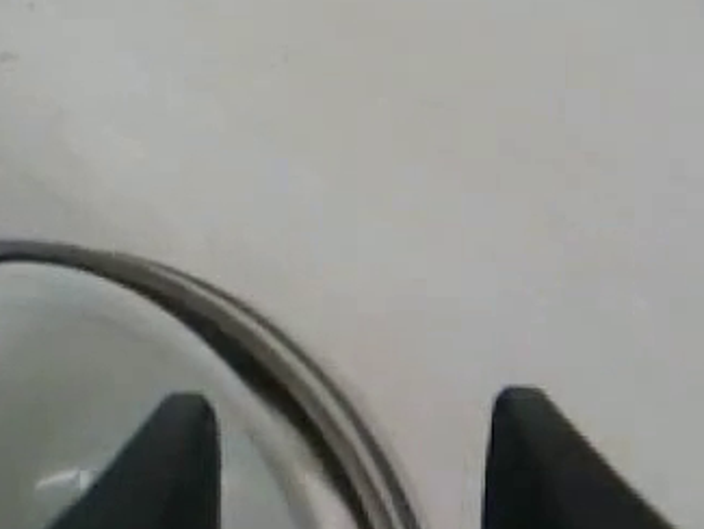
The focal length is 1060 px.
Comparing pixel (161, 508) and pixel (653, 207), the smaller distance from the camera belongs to pixel (161, 508).
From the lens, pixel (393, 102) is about twenty-five centimetres away.
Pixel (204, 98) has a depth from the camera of twenty-five centimetres.
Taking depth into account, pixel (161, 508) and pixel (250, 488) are fourteen centimetres apart.
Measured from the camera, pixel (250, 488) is twenty-three centimetres away.
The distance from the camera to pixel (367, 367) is twenty-four centimetres.
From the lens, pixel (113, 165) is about twenty-five centimetres away.
